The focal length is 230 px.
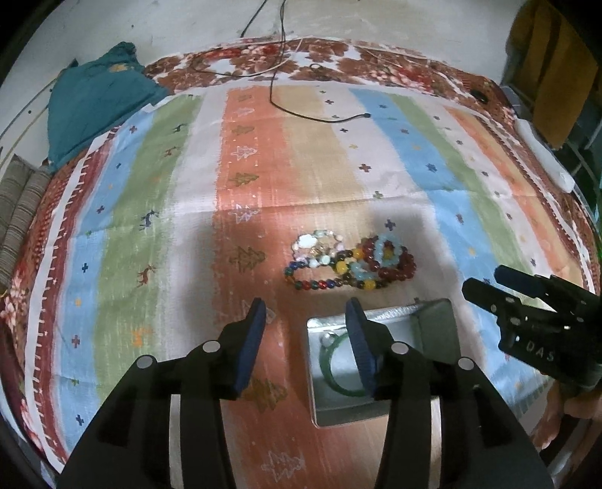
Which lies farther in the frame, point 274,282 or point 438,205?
point 438,205

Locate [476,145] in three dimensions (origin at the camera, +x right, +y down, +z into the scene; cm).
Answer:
(47.3, -28.6, 46.2)

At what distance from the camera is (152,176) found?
1.017 ft

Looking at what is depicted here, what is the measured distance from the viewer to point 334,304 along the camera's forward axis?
0.243m

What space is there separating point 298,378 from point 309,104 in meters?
0.502

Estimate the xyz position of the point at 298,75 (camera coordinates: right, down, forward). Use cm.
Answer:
(-2.0, -49.5, 52.7)

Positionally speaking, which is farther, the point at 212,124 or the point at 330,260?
the point at 212,124

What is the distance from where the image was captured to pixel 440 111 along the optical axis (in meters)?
0.522

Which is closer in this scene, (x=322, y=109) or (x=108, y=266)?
(x=108, y=266)

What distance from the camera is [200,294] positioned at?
23.1 cm

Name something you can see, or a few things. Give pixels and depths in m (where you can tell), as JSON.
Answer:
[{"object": "black cable", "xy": [307, 117]}, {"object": "green bangle", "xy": [331, 380]}, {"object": "striped cloth", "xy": [151, 211], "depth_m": 0.276}]

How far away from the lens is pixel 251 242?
26.8 centimetres

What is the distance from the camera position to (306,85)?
1.613 ft

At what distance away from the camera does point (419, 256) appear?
11.01 inches

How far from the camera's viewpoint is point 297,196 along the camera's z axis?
310mm

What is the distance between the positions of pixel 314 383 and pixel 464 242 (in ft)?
0.970

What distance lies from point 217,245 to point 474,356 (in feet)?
1.158

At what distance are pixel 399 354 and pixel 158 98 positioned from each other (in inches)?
28.42
